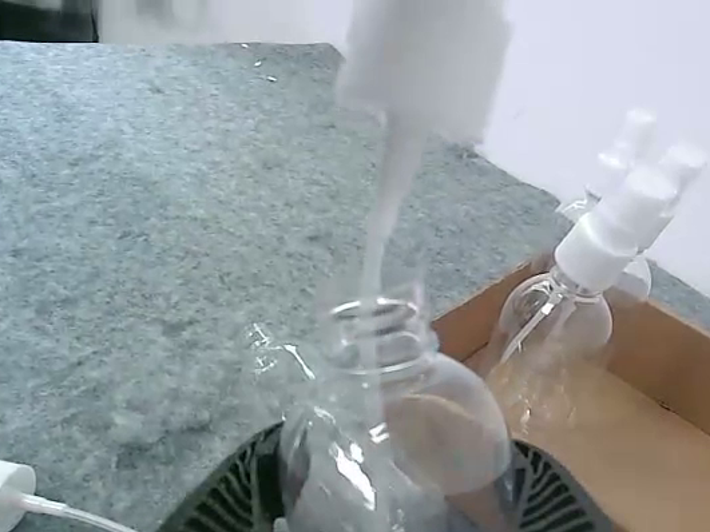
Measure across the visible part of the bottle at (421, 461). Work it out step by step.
Actual size ≈ 4.4 cm
Edges: (283, 465), (511, 459)
Apparent size = √((511 - 283)² + (465 - 459)²) = 228 px
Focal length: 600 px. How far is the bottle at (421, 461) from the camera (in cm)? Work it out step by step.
Depth = focal length × actual size / apparent size = 600 × 4.4 / 228 = 11.6 cm
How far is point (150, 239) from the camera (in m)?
0.326
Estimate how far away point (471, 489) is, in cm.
11.1
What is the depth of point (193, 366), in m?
0.267
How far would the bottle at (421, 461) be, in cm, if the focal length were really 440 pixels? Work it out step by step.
Depth = focal length × actual size / apparent size = 440 × 4.4 / 228 = 8.5 cm
